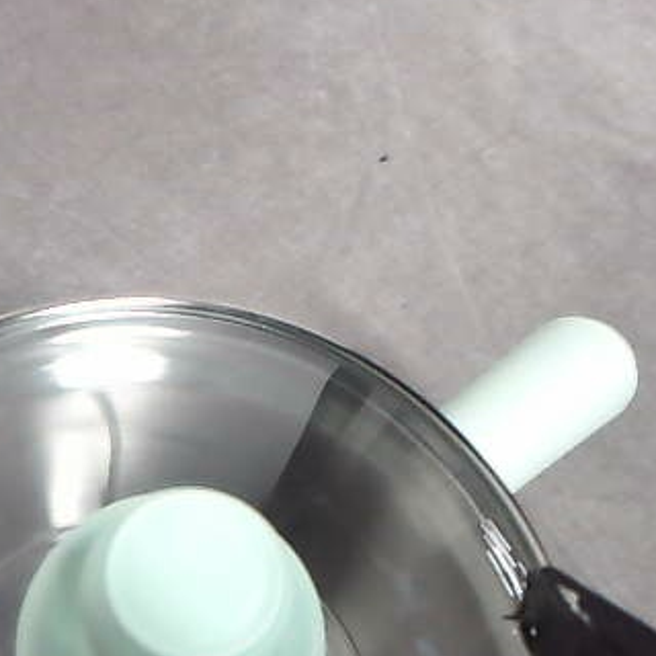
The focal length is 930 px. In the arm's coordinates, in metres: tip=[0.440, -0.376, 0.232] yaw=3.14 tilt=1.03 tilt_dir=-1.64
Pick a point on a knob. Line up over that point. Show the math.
Knob: pixel (171, 646)
Spot straight below the gripper: (245, 630)
Gap right in the picture ≈ -0.010 m
Gap up in the picture ≈ -0.002 m
Picture right, in the arm's axes = (cos(yaw), sin(yaw)) = (cos(3.14), sin(3.14)) = (-1.000, 0.002)
Picture up, in the arm's axes = (-sin(yaw), cos(yaw)) = (-0.002, -1.000)
Move = gap right × picture right + gap up × picture up = -0.010 × (-1.000, 0.002) + (-0.002) × (-0.002, -1.000) = (0.010, 0.002) m
New position = tip + move = (0.440, -0.376) + (0.010, 0.002) = (0.450, -0.374) m
Length of the move = √(0.010² + 0.002²) = 0.010 m
Lined up before moving (within 0.02 m)? 0.010 < 0.02, so yes
